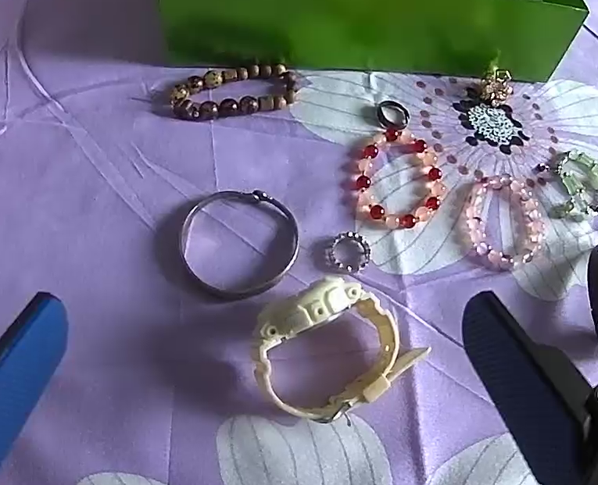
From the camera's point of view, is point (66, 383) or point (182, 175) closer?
point (66, 383)

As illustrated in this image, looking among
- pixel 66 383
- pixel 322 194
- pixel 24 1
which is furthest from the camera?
pixel 24 1

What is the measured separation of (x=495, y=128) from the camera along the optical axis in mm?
288

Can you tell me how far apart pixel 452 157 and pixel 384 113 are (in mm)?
50

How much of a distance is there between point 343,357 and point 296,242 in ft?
0.205

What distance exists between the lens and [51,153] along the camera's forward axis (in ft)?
0.822

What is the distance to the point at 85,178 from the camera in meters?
0.247

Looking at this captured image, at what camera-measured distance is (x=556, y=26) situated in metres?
0.256

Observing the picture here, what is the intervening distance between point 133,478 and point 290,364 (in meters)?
0.091

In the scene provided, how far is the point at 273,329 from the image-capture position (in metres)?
0.194

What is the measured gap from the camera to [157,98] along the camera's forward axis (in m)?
0.272

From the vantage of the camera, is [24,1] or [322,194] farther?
[24,1]

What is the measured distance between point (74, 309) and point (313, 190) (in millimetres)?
140

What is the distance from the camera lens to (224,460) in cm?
20.1

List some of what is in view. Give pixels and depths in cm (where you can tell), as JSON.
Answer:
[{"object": "silver bangle", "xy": [237, 240]}, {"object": "pink bead bracelet", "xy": [503, 222]}, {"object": "gold brooch", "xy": [495, 84], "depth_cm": 28.8}, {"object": "empty green box", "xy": [372, 23], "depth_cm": 25.7}, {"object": "red bead bracelet", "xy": [398, 180]}, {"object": "small sparkly ring", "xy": [349, 249]}]

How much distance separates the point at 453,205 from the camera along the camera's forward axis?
0.264 m

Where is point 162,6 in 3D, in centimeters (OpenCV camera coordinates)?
(-7.6, -13.0, 23.6)

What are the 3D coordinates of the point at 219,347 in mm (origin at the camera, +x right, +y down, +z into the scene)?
(-37, 50, 221)
